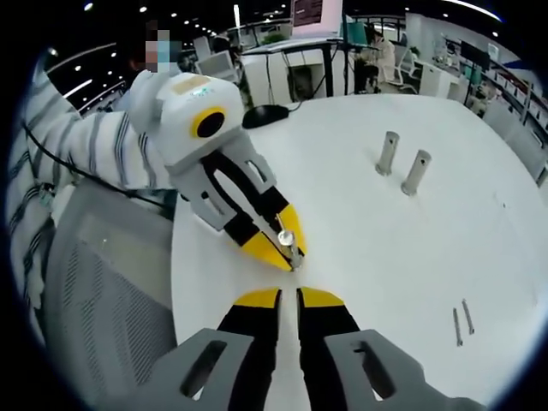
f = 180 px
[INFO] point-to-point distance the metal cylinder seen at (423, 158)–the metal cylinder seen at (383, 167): 2.8 inches
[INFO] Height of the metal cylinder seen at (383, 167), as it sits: 2.5 inches
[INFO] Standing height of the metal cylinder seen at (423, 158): 2.5 inches
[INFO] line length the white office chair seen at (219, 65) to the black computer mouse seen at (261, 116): 87.8 inches
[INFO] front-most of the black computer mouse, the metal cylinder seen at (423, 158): the metal cylinder
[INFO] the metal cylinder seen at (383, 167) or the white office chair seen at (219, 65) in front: the metal cylinder
